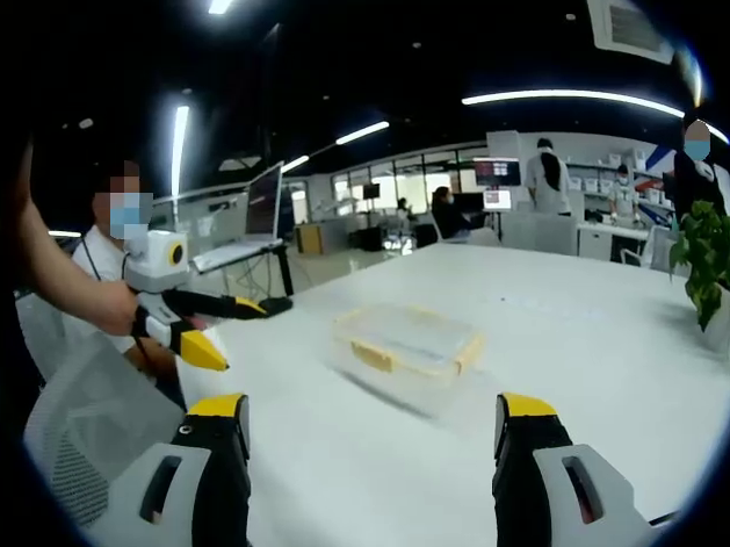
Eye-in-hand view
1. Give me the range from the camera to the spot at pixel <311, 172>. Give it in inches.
Approximately 208 inches.
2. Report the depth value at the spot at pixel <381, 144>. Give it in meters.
Maybe 5.08 meters.
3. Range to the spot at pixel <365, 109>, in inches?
Approximately 139 inches.
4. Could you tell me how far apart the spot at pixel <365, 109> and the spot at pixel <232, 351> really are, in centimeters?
Somewhere around 432 centimeters.
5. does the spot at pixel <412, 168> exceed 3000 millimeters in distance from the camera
yes
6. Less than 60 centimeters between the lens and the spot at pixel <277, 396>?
yes
